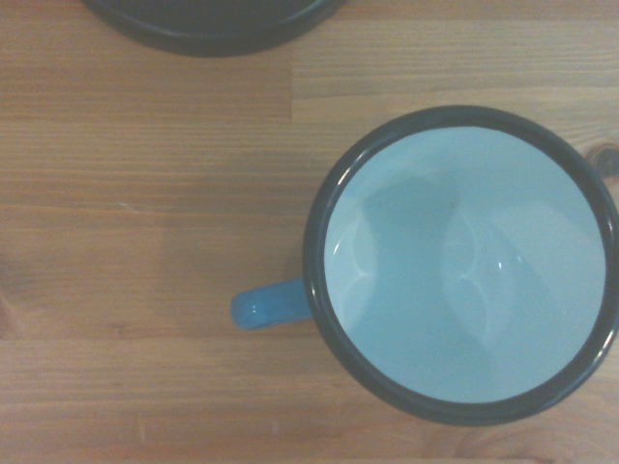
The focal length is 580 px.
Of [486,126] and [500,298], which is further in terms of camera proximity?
[500,298]

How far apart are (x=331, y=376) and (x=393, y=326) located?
0.032 metres

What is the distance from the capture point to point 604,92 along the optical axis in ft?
0.831

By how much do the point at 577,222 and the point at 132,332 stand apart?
6.63 inches

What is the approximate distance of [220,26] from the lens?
0.245 m

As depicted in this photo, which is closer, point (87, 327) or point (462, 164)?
point (462, 164)

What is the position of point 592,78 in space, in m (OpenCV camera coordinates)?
(0.123, -0.069, 0.254)

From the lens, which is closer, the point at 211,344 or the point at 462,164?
the point at 462,164

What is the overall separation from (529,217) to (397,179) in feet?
0.170

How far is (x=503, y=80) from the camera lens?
25.4 centimetres

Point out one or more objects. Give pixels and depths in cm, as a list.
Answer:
- handle stub [266,306]: 18.9 cm

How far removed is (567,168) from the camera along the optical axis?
167 mm

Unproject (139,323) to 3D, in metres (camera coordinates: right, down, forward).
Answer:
(-0.067, 0.034, 0.238)

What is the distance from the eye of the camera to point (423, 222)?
23.9 cm

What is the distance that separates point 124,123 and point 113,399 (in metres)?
0.114

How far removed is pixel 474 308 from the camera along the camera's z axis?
233mm

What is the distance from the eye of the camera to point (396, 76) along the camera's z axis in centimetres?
25.4

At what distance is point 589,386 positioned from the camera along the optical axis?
236mm
